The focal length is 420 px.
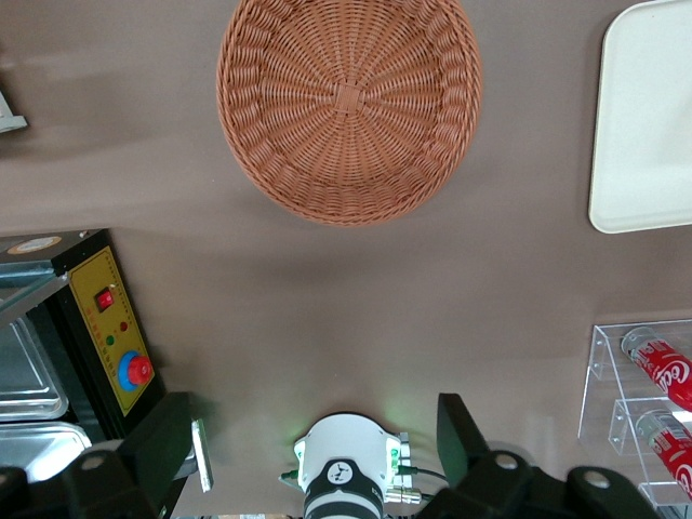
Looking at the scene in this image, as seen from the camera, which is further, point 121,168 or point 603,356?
point 603,356

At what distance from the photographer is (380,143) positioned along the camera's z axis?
52.2 cm

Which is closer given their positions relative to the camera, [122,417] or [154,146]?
[154,146]

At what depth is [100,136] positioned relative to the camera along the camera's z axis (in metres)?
0.549

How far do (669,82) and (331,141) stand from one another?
40.2 centimetres

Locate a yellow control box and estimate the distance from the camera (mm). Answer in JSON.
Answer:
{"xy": [108, 335], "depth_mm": 581}

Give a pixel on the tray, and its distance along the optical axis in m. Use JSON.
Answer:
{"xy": [648, 142], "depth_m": 0.516}

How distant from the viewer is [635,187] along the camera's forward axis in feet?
1.767

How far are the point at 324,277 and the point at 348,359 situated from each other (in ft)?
0.492

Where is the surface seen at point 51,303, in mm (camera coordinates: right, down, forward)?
(-360, 46, 503)

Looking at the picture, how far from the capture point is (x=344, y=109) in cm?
50.8

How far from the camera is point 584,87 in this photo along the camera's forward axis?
49.6cm

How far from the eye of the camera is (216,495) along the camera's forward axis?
0.826 m

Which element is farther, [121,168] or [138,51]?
[121,168]

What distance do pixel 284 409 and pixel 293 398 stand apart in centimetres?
3.0

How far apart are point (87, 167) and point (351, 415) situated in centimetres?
54.3

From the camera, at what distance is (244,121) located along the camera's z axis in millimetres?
497

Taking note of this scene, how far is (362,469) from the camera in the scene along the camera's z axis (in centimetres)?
62.1

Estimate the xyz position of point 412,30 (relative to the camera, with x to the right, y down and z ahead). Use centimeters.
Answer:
(7.1, -26.3, 46.7)
